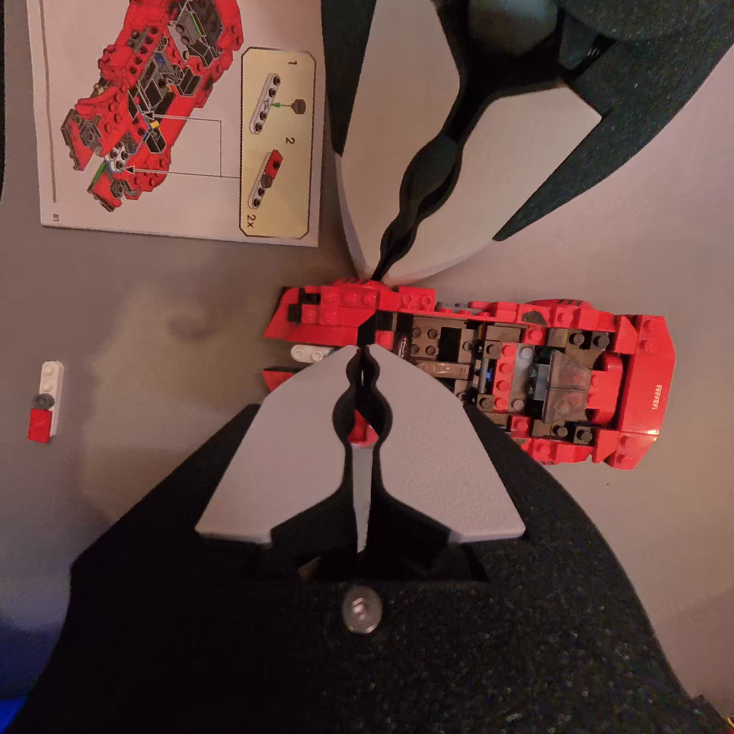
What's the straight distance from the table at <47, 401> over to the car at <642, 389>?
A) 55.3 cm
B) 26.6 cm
B)
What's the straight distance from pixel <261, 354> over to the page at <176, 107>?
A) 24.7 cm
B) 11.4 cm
B)
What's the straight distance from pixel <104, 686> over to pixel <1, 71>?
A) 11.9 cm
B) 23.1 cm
B)
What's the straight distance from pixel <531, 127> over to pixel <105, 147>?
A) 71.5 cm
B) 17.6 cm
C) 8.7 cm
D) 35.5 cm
B)
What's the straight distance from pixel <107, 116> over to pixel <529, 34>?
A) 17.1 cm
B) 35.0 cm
A)
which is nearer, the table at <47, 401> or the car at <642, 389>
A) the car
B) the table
A)
